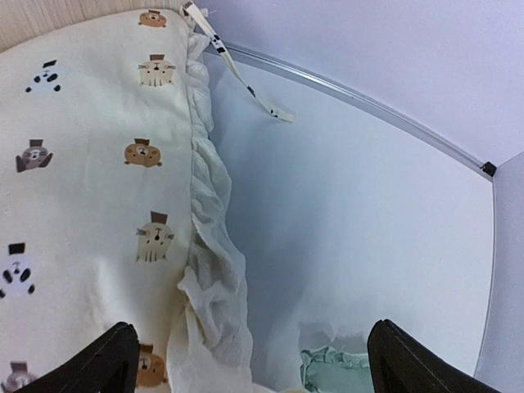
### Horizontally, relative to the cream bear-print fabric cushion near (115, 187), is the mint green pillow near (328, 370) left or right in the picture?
right

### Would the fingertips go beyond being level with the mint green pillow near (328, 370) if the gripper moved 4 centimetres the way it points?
no

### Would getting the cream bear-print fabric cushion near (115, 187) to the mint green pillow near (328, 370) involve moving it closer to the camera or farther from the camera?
farther

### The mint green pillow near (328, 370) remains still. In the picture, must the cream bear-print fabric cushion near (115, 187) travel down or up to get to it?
down

